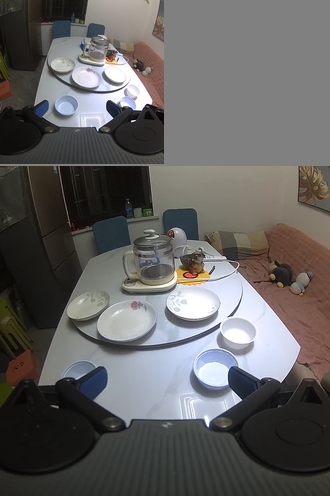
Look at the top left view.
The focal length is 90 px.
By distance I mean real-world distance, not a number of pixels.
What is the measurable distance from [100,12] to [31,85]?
2.037m

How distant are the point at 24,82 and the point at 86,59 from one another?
1.380 metres

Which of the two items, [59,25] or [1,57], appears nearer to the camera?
[1,57]

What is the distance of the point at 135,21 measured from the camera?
1.679m

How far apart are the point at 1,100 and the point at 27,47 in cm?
107.1

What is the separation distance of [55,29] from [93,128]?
1967 millimetres

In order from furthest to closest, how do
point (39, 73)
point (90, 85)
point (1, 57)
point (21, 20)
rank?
point (39, 73) > point (1, 57) > point (21, 20) > point (90, 85)

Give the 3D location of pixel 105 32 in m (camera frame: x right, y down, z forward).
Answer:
(0.558, -1.128, 1.926)

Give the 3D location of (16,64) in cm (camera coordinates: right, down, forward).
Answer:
(-138.5, -37.2, 164.4)

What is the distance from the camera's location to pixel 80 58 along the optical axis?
0.799 metres

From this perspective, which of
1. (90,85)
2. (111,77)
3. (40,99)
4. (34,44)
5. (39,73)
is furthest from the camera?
(39,73)

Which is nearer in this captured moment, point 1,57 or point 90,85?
point 90,85

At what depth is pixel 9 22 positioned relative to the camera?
1.013 meters

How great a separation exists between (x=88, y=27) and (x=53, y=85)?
174.1 centimetres

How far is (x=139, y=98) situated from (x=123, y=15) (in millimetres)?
1967

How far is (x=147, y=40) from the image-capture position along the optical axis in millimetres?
1828

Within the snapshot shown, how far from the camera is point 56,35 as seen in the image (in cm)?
170.6

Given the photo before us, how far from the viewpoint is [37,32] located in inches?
62.02

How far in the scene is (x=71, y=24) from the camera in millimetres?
1731

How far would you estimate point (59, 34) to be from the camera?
1.715 metres

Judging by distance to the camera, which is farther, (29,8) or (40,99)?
(29,8)

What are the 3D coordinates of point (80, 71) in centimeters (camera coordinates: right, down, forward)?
(-1.4, -7.8, 68.9)

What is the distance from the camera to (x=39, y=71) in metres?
1.833
